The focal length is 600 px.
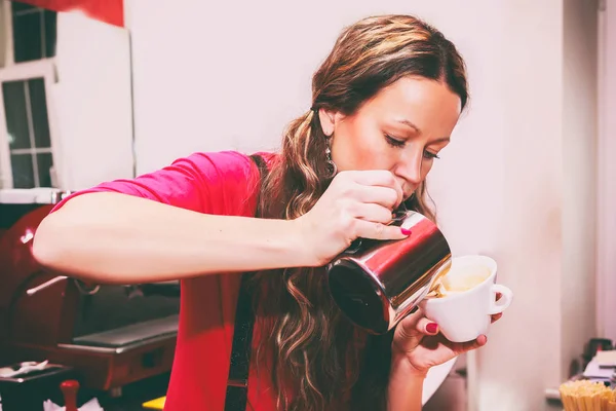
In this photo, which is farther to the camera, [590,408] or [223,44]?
[223,44]

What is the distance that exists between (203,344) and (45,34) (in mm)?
1586

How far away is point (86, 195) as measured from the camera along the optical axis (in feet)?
2.32

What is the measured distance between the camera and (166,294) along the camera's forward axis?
206 cm

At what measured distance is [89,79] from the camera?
2150 mm

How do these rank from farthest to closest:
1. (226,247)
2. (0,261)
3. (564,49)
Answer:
(0,261) > (564,49) > (226,247)

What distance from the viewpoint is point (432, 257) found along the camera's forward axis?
2.51 ft

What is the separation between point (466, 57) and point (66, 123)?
1384 millimetres

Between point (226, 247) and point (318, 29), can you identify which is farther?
point (318, 29)

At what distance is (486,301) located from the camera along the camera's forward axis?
842 millimetres

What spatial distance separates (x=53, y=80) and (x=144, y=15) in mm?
394

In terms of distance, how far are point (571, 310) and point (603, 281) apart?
34 cm

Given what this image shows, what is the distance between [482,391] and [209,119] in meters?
1.20

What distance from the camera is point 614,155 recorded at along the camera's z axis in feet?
6.10

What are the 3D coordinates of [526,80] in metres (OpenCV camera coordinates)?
(0.57, -0.32, 1.55)

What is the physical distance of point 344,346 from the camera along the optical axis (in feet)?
3.42

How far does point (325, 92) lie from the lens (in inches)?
38.7

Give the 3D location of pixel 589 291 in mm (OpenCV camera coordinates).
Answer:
(891, 271, 1882)

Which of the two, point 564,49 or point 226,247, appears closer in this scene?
point 226,247

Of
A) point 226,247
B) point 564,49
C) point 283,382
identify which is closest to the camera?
point 226,247

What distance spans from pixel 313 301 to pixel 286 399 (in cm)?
16

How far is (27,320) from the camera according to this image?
1797 millimetres

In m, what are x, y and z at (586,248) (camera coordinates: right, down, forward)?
(0.86, 0.13, 1.85)
